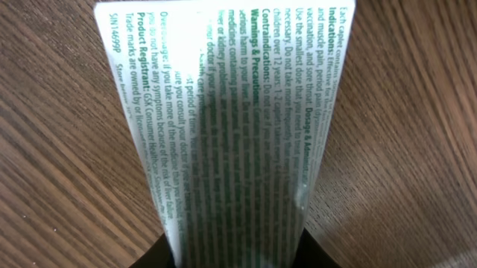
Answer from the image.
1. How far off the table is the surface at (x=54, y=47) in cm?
0.0 cm
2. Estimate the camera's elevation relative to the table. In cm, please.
8.8 cm
